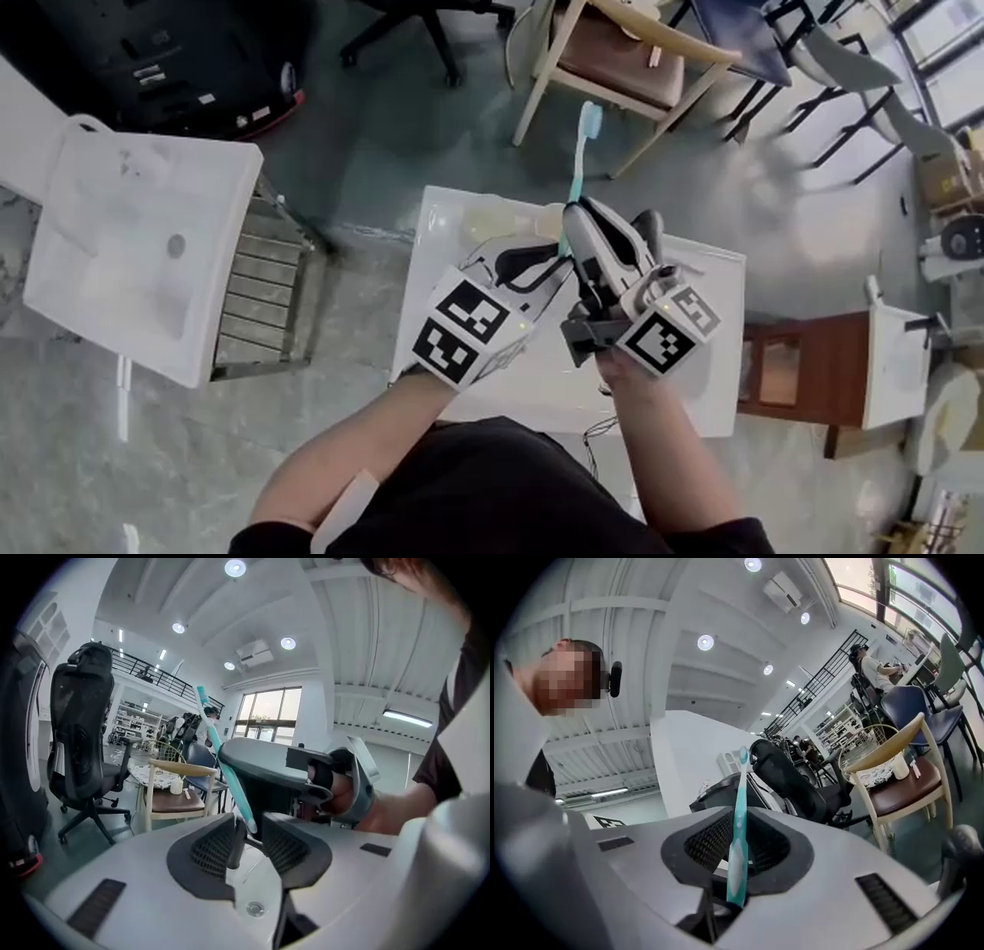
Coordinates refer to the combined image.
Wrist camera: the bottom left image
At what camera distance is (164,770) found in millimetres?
964

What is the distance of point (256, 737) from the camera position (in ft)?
17.57

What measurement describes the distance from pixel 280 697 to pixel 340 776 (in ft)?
18.80

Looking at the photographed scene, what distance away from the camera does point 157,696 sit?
391.7cm

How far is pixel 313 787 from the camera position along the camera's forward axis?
87 millimetres

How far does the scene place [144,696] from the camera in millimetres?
3771

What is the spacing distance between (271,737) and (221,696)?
3.93 metres

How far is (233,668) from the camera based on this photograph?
481.5cm

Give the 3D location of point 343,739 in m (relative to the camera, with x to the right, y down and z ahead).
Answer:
(0.108, -0.018, 0.108)

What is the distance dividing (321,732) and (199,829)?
4287mm

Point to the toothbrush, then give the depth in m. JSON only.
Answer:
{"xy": [236, 790], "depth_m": 0.100}

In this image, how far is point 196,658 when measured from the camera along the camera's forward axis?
4473 mm

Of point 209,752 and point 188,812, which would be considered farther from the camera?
point 209,752

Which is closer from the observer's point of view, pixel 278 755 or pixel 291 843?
pixel 291 843

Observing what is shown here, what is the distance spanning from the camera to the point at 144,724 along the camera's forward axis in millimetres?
4049

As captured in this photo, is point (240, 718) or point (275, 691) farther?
point (240, 718)

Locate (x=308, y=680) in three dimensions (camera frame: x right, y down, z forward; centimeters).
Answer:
(250.0, -305.1, 389.5)

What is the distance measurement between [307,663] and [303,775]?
5650 millimetres
